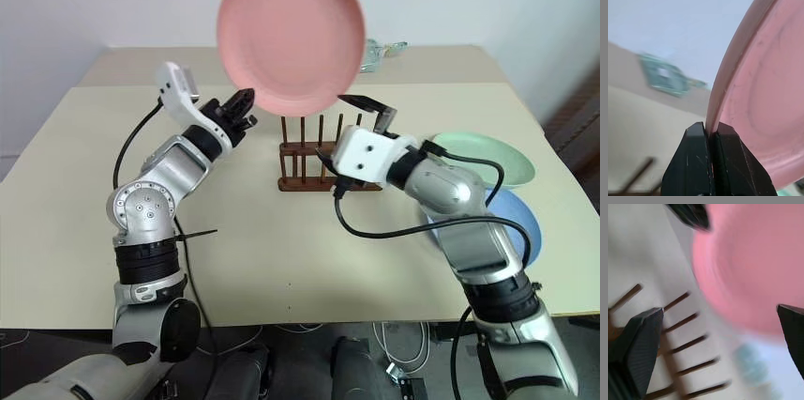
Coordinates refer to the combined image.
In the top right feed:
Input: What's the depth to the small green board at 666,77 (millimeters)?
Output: About 561 millimeters from the camera.
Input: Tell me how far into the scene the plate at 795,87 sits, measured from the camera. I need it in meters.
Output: I'd say 0.141 meters.
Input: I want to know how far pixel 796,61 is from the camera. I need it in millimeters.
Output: Somewhere near 124 millimeters.
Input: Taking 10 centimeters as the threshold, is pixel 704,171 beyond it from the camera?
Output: No.
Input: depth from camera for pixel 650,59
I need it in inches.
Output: Depth: 23.5 inches.
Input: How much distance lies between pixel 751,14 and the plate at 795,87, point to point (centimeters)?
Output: I get 8.4 centimeters.
